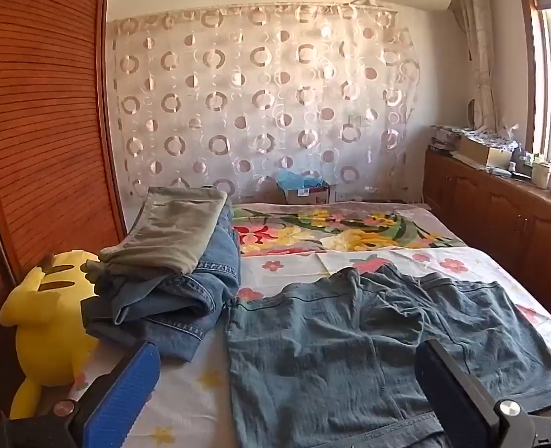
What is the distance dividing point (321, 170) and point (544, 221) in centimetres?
154.0

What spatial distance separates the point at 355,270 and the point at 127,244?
12.68 inches

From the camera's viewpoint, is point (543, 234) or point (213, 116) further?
point (213, 116)

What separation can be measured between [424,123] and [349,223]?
4.417 ft

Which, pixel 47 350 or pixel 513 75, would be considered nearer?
pixel 47 350

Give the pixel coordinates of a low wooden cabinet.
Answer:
(514, 214)

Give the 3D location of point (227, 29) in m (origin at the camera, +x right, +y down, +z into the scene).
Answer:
(-0.339, -1.377, 1.814)

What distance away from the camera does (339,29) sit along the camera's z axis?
183.6cm

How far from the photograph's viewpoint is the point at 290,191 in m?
2.090

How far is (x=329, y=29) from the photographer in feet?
6.034

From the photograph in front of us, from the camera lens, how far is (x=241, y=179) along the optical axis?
220.1cm

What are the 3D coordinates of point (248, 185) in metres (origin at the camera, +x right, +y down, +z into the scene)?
(-0.196, -0.279, 2.221)

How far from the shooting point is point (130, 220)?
2.256 meters

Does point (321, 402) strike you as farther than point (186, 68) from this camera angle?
No

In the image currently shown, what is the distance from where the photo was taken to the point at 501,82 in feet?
5.190

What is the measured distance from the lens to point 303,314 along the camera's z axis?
384 millimetres

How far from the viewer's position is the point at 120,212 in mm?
1319

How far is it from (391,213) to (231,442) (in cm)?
146.1

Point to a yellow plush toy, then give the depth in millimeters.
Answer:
[45, 323], 437 millimeters
